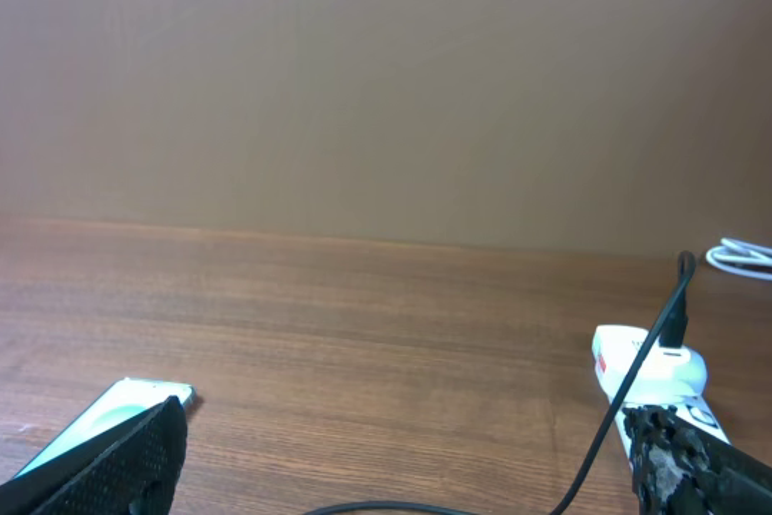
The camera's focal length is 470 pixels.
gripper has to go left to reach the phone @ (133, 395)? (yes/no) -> Yes
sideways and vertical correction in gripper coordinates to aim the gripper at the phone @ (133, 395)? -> 21.2 centimetres to the left and 17.0 centimetres down
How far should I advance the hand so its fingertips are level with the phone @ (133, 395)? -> 20.1 centimetres
